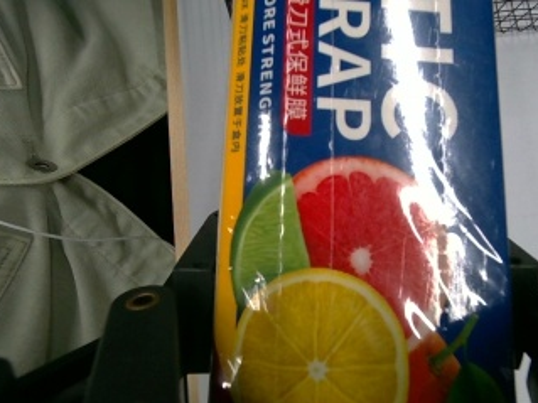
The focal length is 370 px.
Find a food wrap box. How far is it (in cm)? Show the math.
Location: (363, 306)
Edges: (221, 202), (503, 202)
Span in pixels = 503 - 221 = 282 px
True span ≈ 5.7 cm
Distance from the camera = focal length · true span / span in pixels = 370 · 5.7 / 282 = 7.5 cm
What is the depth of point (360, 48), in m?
0.077
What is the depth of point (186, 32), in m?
0.281
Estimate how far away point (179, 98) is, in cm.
28.0
